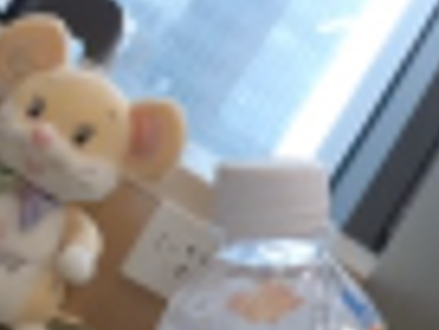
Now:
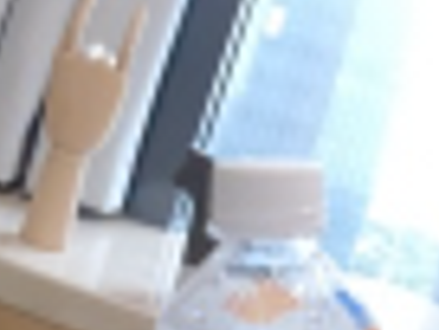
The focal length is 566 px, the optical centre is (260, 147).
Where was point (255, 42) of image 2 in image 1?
out of view
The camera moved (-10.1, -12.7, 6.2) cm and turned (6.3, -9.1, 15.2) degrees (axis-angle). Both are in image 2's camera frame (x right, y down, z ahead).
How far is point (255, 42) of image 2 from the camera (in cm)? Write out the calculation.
Same point in image 1: out of view, so can't triangulate
Depth ≈ 113.9 cm
